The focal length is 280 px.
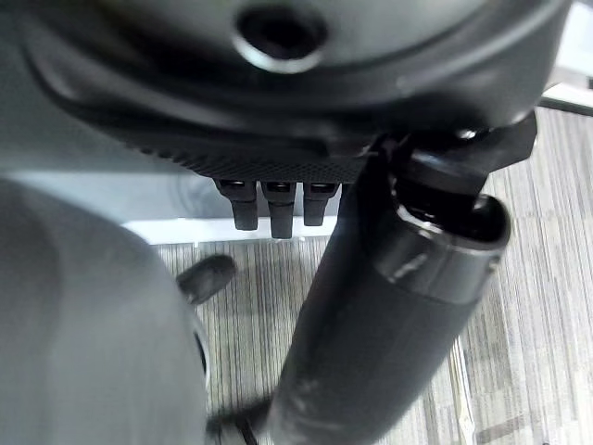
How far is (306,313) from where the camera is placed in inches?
3.27

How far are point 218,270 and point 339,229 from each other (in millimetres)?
599

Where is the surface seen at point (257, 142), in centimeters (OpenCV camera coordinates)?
(-1.2, -2.1, 6.5)

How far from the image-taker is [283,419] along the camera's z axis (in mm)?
95

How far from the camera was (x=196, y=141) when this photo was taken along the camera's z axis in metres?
0.07

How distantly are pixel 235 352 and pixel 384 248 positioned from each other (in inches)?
25.01

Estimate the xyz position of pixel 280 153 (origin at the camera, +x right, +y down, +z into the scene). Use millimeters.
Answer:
(-7, -20, 70)

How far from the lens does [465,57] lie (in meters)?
0.04

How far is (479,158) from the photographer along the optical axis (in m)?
0.06

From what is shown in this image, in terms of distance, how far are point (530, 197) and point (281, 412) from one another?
1.06m

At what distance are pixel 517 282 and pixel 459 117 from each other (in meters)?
0.98

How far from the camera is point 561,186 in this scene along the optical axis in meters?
0.92

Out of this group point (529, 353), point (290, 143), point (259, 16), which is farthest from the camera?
point (529, 353)

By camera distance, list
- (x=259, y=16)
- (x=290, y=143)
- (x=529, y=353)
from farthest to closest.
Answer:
(x=529, y=353) > (x=290, y=143) > (x=259, y=16)

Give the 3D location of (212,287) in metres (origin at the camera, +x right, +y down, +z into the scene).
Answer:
(-0.215, 0.120, 0.622)

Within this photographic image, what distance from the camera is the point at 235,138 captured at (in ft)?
0.21

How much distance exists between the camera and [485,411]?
2.468ft

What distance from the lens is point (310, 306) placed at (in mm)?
81

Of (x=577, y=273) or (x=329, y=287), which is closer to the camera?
(x=329, y=287)

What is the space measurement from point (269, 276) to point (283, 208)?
521 mm

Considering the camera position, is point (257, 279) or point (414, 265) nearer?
point (414, 265)

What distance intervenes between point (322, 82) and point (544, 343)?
3.617 feet

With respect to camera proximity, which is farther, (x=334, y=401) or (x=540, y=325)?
(x=540, y=325)
